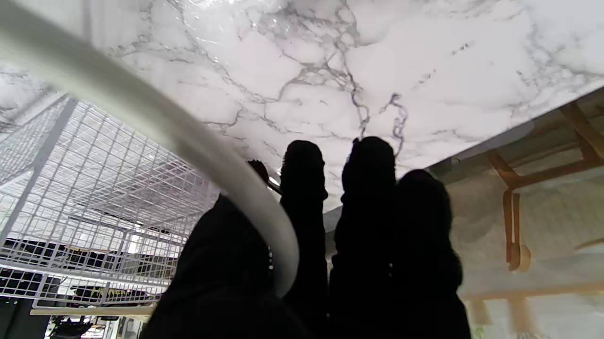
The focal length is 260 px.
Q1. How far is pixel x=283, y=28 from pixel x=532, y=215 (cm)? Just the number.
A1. 50.5

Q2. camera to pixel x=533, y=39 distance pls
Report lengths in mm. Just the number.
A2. 193

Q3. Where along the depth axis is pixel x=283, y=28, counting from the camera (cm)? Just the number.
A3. 18.6

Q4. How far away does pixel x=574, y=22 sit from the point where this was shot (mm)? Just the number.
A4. 181

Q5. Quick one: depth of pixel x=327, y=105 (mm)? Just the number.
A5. 254

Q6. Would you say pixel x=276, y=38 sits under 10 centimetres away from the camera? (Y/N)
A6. N.

